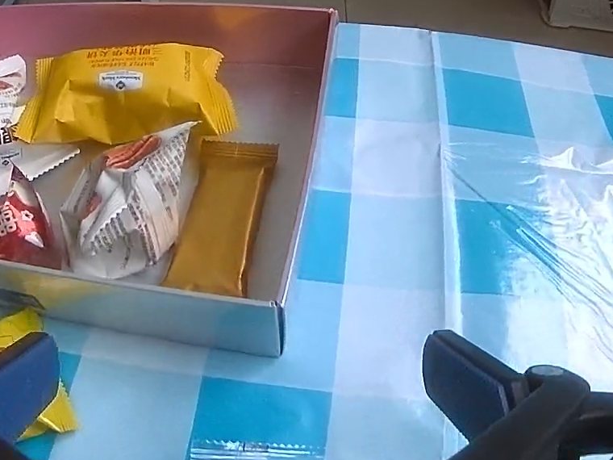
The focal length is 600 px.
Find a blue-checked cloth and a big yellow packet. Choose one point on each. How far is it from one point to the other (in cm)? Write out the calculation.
Blue-checked cloth: at (548, 205), depth ≈ 30.2 cm
Big yellow packet: at (113, 95), depth ≈ 31.8 cm
Gap across the image ≈ 24.6 cm
Depth gap = 31.8 - 30.2 = 1.6 cm
Total distance = √(gap across the image² + depth gap²) = √(24.6² + 1.6²) = 24.7 cm
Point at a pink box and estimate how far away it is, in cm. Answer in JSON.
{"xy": [278, 52], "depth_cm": 37.1}
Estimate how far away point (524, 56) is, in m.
0.39
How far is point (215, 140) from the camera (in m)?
0.34
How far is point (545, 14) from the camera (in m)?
0.96
